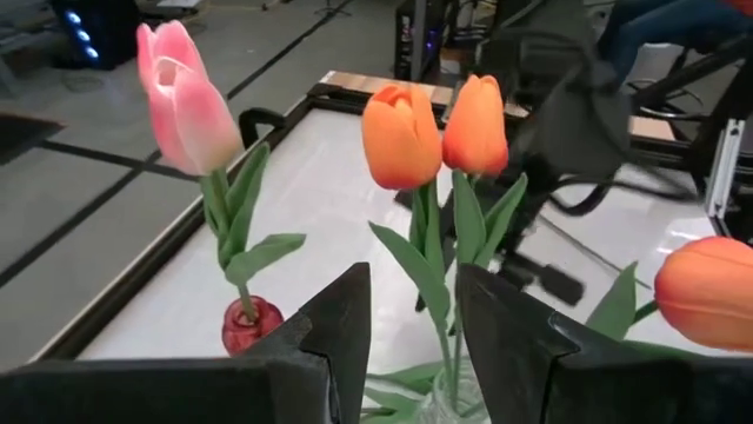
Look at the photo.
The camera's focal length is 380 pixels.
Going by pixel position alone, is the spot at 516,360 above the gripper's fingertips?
no

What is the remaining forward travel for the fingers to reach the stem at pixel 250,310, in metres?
0.160

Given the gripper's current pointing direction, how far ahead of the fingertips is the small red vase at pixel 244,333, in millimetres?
154

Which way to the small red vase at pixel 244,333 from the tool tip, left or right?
left

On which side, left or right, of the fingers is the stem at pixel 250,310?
left

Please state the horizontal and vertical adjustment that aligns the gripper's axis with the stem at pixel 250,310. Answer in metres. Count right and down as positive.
(-0.114, 0.117)

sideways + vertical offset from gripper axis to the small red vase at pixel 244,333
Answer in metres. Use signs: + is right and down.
(-0.119, 0.136)

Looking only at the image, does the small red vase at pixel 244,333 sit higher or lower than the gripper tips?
lower

